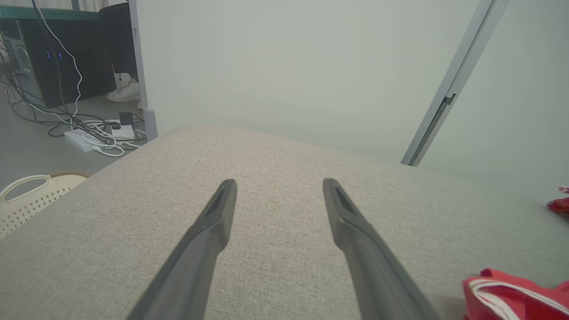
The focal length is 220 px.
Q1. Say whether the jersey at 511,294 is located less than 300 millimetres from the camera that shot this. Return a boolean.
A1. true

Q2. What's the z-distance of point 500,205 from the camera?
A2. approx. 378 millimetres

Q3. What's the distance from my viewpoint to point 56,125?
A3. approx. 1206 millimetres

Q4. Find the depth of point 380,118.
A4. approx. 707 millimetres

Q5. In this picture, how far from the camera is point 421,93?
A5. approx. 651 millimetres

